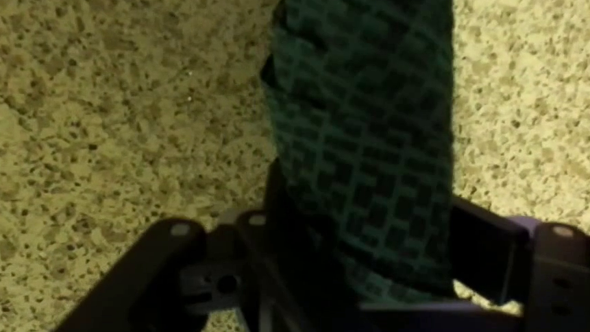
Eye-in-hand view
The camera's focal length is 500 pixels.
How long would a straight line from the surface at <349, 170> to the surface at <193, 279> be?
About 4.9 cm apart.
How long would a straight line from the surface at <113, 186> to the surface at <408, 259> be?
About 12.3 cm apart.
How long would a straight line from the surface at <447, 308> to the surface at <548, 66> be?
About 17.2 cm apart.
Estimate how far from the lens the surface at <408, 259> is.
13.2 cm, roughly.
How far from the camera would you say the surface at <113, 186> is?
About 19.9 cm from the camera.
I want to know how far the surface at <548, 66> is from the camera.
Around 23.4 cm.
